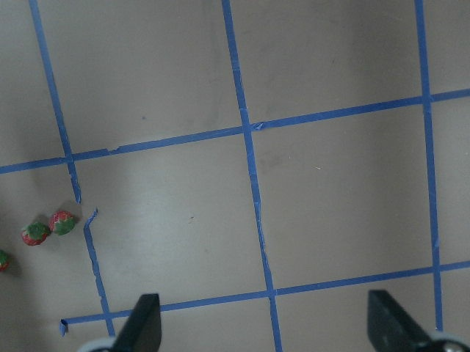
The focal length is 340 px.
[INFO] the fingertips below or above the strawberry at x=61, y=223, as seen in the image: below
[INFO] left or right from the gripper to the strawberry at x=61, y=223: left
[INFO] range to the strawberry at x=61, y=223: 45 cm
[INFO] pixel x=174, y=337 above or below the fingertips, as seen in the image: below
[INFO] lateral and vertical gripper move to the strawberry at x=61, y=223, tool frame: left: 24 cm, then down: 3 cm
